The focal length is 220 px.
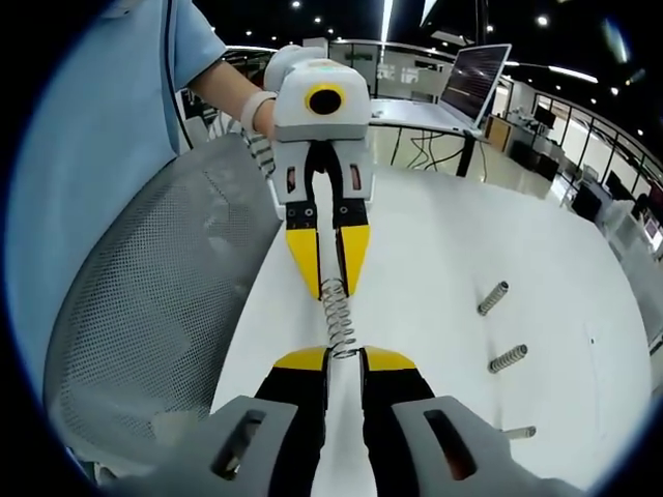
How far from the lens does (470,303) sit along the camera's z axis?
0.25 metres

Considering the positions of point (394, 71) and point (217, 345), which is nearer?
point (217, 345)

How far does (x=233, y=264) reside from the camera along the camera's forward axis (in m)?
0.28

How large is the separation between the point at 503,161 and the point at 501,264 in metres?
4.17

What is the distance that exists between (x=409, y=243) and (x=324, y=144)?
8.13 inches

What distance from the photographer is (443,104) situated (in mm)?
517

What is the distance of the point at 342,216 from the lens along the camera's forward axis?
0.494 ft

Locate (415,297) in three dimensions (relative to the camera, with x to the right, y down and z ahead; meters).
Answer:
(0.093, 0.054, 0.255)

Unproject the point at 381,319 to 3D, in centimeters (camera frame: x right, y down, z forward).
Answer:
(4.6, 7.4, 23.6)

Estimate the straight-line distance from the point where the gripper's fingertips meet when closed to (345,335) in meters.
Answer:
0.01

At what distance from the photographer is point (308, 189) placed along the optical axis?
0.520ft

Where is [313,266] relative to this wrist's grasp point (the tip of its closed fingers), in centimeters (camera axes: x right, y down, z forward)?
(-2.2, -5.3, 1.5)

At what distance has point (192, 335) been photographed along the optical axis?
19.3 centimetres

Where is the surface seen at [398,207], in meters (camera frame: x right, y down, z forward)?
(0.106, -0.085, 0.389)

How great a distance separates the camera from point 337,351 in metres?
0.12

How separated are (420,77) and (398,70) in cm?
59.3

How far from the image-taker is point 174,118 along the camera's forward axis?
16.8 centimetres

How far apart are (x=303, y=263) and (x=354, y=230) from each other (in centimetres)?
4.1

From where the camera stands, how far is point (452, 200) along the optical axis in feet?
1.38

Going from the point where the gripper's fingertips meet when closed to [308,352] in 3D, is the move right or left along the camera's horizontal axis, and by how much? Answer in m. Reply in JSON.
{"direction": "left", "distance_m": 0.020}

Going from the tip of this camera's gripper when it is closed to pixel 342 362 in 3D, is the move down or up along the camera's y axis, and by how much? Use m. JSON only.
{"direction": "down", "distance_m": 0.048}

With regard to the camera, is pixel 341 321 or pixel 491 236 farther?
pixel 491 236

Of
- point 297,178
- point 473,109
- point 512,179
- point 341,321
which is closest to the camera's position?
point 341,321

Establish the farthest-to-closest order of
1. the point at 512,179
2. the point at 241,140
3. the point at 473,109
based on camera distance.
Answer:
the point at 512,179 → the point at 473,109 → the point at 241,140

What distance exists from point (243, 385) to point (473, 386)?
241mm

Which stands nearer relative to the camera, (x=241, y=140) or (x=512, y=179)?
(x=241, y=140)

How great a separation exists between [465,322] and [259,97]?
36.5 centimetres
